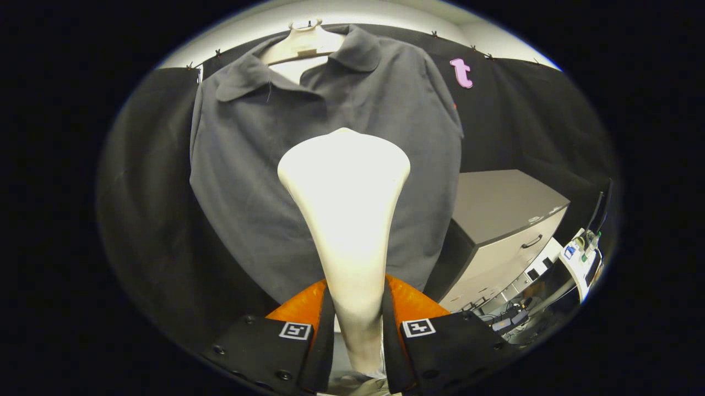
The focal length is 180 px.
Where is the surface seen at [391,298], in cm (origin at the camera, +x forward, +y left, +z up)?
(10.1, -2.2, -6.9)

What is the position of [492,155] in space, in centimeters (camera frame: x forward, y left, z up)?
(111.2, -109.9, 46.7)

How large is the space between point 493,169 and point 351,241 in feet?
5.331

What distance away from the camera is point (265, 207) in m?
0.260

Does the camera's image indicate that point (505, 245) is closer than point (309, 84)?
No

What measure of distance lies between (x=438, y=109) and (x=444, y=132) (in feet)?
0.166

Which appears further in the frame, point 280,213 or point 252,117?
point 280,213

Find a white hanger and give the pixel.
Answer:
(301, 46)

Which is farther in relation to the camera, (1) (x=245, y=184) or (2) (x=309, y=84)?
(1) (x=245, y=184)

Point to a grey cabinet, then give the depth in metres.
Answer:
(506,220), 0.316 metres

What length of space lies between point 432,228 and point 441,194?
0.084 metres

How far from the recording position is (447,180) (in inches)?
11.68

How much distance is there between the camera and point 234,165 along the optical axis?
0.221 metres

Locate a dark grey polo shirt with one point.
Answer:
[265, 165]

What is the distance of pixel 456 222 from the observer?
34.0 cm

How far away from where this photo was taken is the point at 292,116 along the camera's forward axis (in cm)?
21.1

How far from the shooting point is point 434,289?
469mm

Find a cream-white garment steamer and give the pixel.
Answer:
(345, 198)

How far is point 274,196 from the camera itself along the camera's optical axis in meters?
0.258

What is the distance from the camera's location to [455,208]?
38.1 cm

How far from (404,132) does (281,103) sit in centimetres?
19.3
